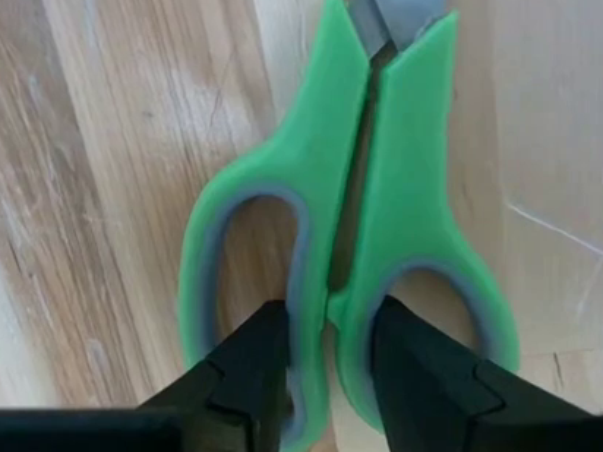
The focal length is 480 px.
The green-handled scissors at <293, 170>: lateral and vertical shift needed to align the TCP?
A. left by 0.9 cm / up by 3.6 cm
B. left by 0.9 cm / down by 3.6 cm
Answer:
A
